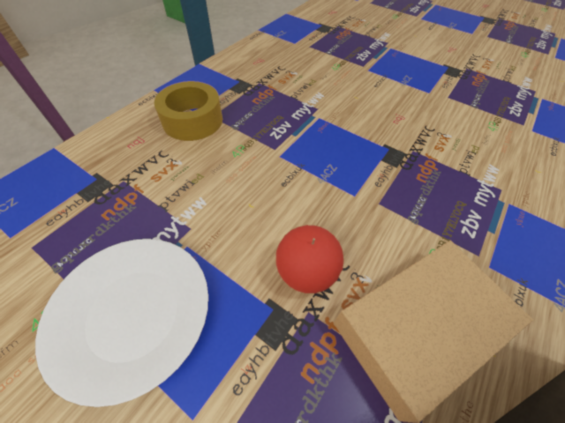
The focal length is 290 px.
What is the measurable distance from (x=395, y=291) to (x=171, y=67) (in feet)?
8.118

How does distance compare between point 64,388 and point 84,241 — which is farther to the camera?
point 84,241

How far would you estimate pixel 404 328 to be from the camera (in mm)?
297

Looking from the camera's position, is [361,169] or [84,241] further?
[361,169]

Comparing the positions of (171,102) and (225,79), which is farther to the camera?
(225,79)

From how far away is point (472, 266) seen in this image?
1.111 ft

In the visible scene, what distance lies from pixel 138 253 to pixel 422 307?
351mm

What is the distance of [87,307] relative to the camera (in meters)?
0.346

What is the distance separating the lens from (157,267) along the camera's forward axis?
0.375 m

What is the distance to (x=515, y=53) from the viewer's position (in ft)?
2.440

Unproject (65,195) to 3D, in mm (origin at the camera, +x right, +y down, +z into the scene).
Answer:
(-337, -25, 447)

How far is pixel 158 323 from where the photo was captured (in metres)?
0.338

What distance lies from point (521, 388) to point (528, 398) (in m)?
0.015

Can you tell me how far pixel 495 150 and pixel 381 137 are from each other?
209mm

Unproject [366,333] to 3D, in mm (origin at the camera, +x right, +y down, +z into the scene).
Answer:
(86, 125, 293)

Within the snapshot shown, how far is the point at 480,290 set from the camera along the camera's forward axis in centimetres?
32.2

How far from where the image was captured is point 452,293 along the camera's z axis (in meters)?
0.319
